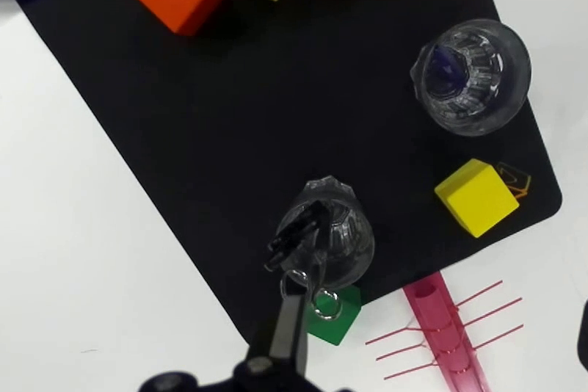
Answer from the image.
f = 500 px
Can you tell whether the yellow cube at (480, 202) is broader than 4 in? no
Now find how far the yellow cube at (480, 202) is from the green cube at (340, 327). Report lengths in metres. ~0.180 m
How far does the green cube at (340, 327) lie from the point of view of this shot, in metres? The green cube at (340, 327) sits about 0.497 m away.
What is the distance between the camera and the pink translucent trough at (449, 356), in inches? Its depth is about 21.6 in.
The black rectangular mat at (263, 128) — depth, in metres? It's roughly 0.480 m from the lens.
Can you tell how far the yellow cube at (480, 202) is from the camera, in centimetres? Depth: 45.8 cm.
